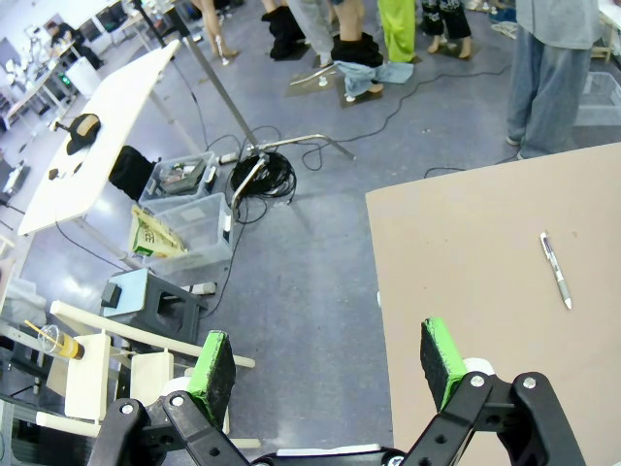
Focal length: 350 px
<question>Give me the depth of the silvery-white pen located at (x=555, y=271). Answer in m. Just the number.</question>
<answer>0.48</answer>
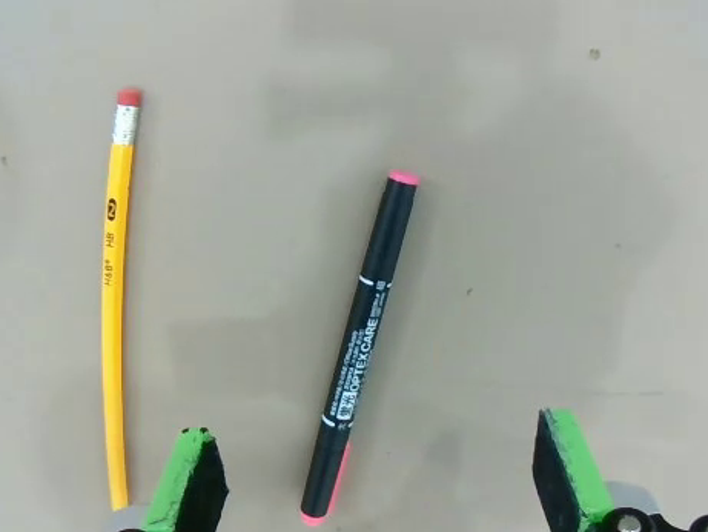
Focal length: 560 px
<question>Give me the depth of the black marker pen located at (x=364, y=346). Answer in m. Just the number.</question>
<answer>0.17</answer>
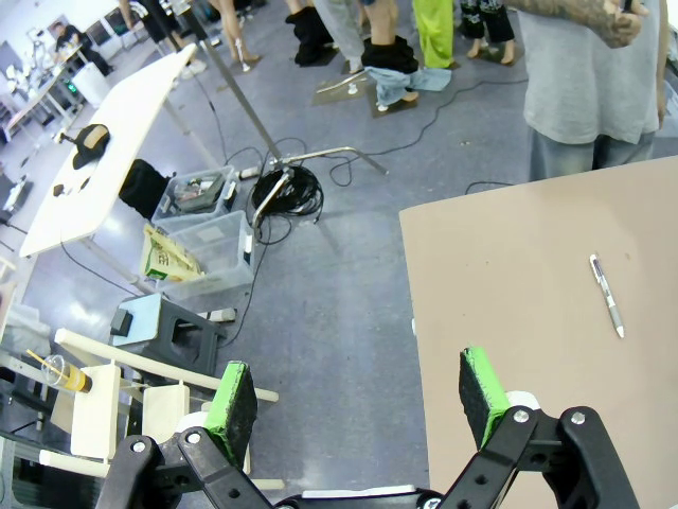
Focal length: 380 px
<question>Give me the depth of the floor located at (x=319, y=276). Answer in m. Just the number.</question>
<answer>1.75</answer>
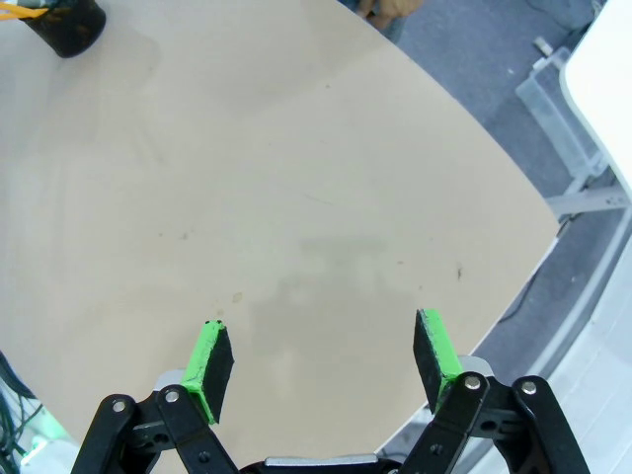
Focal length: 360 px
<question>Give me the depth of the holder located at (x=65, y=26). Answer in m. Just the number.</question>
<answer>0.27</answer>
